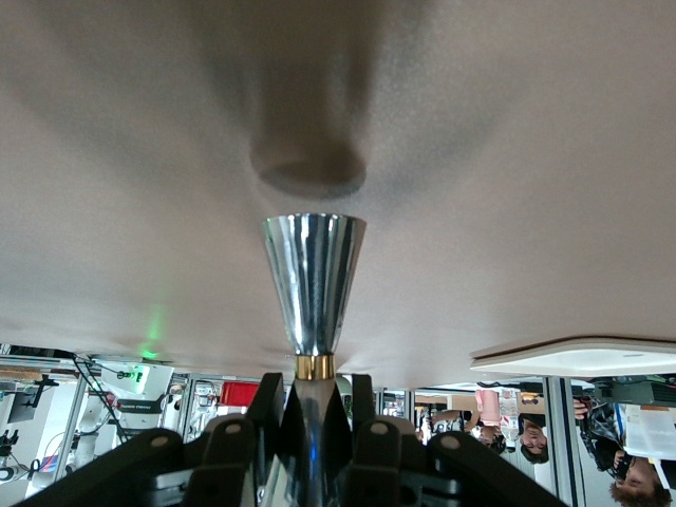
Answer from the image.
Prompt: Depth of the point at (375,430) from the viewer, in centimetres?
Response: In this image, the depth of the point at (375,430) is roughly 11.7 cm.

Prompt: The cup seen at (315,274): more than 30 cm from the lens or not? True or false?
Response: False.

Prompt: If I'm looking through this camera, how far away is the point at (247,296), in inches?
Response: The distance from the camera to the point at (247,296) is 13.3 in.

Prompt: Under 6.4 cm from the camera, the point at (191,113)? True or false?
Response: False.

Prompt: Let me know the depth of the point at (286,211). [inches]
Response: From the viewpoint of this photo, the point at (286,211) is 7.0 in away.

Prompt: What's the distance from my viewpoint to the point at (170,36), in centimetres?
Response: The point at (170,36) sits 9.4 cm from the camera.

